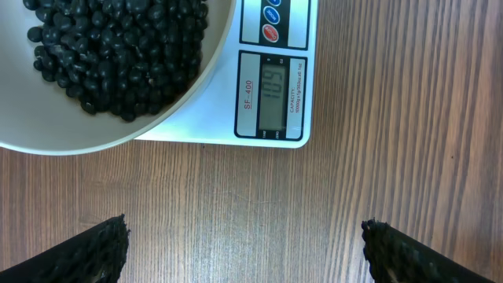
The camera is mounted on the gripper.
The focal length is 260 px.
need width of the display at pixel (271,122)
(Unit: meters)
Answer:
0.019 m
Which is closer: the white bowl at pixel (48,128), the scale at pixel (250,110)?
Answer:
the white bowl
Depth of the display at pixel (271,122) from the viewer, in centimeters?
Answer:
20.3 cm
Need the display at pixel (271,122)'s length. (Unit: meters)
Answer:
0.051 m
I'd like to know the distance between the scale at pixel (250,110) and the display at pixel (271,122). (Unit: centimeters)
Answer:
1.9 cm
